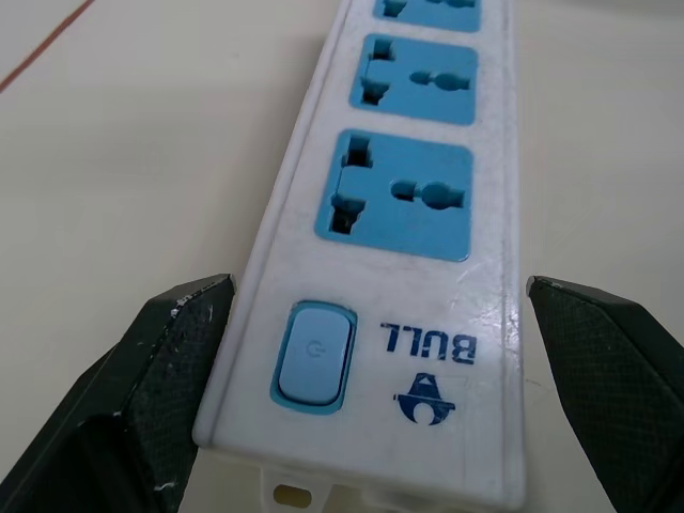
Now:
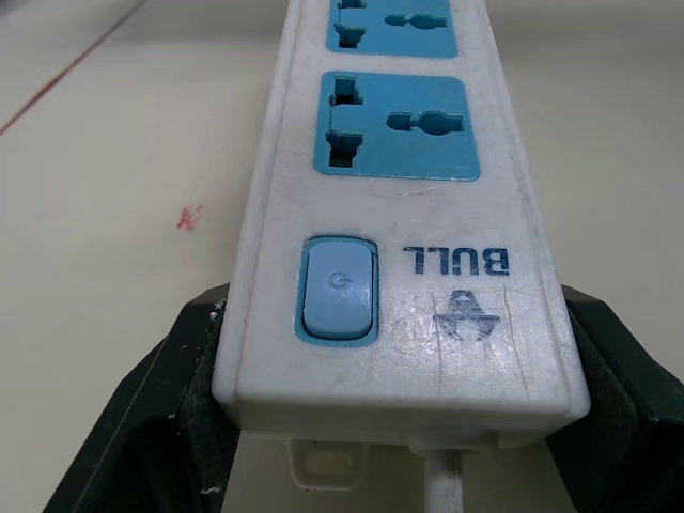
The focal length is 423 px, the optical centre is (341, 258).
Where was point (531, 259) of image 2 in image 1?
moved
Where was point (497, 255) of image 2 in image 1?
moved
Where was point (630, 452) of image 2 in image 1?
on the gripper
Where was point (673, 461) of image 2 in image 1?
on the gripper
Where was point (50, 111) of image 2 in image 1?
out of view
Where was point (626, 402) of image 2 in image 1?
on the gripper
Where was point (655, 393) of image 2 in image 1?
on the gripper
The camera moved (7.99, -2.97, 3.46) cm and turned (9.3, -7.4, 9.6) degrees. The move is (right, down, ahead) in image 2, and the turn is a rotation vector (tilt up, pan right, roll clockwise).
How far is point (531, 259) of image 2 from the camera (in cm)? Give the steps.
In image 1: it moved, so can't triangulate
Depth by eye ~ 7.0 cm
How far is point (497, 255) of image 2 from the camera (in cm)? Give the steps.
In image 1: it moved, so can't triangulate
Depth by eye ~ 7.0 cm
